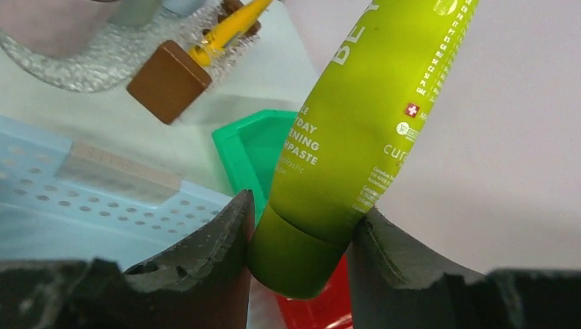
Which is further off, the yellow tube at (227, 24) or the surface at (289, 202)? the yellow tube at (227, 24)
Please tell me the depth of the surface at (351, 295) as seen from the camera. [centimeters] 11.6 cm
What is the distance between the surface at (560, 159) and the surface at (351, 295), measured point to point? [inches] 22.2 in
